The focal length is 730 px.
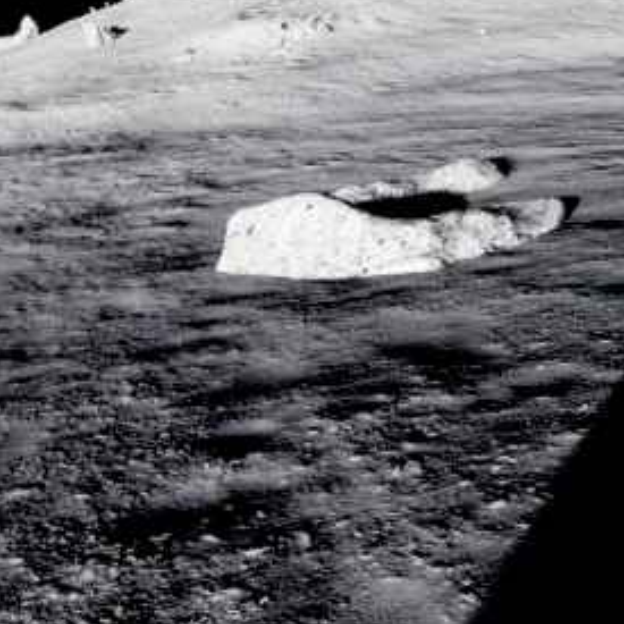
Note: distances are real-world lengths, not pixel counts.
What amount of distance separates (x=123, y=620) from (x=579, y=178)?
14.6 metres

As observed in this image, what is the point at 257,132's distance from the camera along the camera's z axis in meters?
33.8

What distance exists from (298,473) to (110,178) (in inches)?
907

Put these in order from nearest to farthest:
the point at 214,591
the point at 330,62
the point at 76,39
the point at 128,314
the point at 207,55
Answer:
the point at 214,591 < the point at 128,314 < the point at 330,62 < the point at 207,55 < the point at 76,39

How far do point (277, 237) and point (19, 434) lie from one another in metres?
5.60

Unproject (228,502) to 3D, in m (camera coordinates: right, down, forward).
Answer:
(-0.49, 1.18, 4.64)

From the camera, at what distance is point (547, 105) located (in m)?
30.3

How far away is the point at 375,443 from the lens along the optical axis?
4947mm

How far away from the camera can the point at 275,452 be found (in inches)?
205

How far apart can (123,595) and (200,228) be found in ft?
43.8

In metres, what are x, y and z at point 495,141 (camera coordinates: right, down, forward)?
(5.93, -5.50, 23.00)

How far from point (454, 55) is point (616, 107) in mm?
23329

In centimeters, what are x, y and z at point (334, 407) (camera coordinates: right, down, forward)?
(20, 75, 577)

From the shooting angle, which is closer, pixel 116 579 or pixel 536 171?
pixel 116 579

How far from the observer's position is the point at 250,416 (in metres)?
6.00

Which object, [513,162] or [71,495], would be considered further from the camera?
[513,162]

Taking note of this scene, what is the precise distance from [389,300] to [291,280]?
106 inches

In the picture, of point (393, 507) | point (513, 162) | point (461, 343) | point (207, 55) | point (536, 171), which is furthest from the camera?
point (207, 55)

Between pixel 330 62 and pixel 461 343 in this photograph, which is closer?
pixel 461 343

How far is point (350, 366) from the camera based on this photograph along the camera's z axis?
664 cm

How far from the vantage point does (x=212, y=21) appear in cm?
6842

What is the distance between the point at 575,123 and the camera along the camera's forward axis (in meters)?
24.5

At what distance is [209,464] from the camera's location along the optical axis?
527 cm
